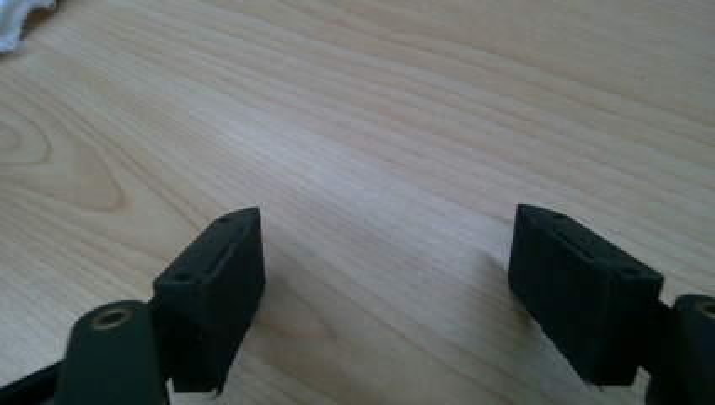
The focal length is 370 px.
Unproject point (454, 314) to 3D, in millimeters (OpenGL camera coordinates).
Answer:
(27, -31, -102)

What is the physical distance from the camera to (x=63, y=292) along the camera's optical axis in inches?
4.12

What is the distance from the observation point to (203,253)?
0.227ft

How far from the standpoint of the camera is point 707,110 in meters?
0.139

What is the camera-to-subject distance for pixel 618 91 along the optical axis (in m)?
0.144

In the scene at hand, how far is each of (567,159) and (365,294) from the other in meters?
0.086

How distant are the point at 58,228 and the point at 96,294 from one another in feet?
0.094

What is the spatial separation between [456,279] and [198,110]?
111mm

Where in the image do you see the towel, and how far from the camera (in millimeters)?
[19,22], 156 millimeters

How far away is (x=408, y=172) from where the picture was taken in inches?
4.94

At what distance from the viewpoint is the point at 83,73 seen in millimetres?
149

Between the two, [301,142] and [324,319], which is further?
[301,142]

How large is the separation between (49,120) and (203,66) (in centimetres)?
5.9

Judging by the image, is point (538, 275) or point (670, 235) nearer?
point (538, 275)

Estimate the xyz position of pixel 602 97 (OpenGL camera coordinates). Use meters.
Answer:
(0.096, 0.041, -0.143)

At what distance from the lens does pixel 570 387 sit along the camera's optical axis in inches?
3.67

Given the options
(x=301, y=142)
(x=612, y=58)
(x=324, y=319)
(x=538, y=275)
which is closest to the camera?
(x=538, y=275)

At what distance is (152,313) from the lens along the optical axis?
62 mm
